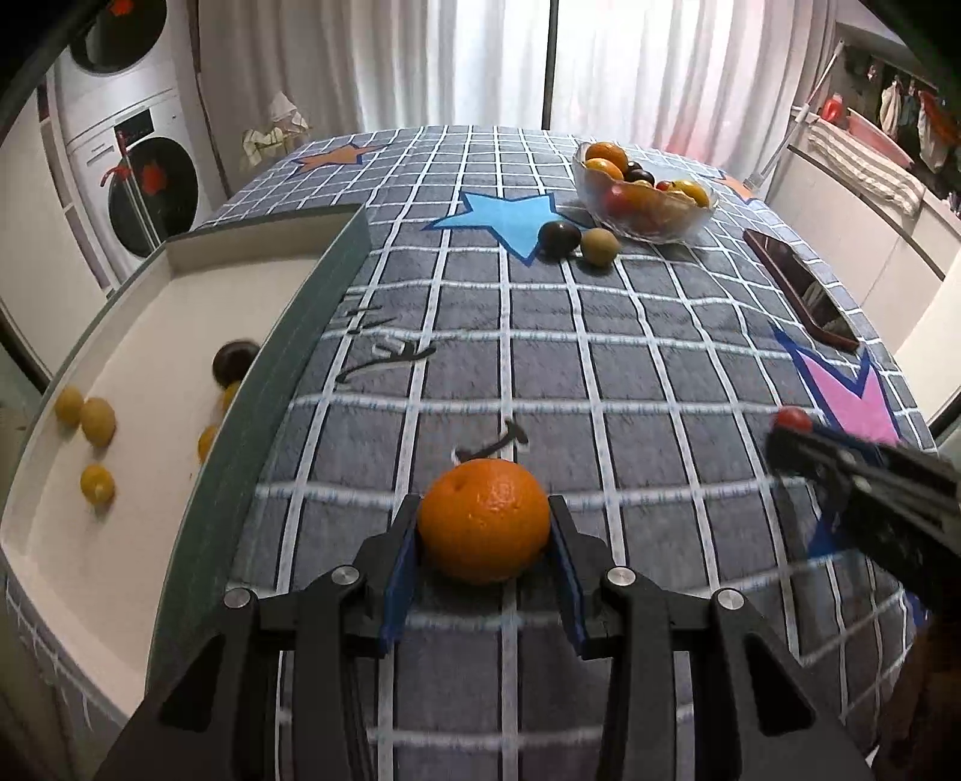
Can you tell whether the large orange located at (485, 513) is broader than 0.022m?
Yes.

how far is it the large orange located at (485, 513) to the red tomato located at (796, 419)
About 0.151m.

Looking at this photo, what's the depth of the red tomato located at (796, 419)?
The camera is 0.128m from the red tomato located at (796, 419).

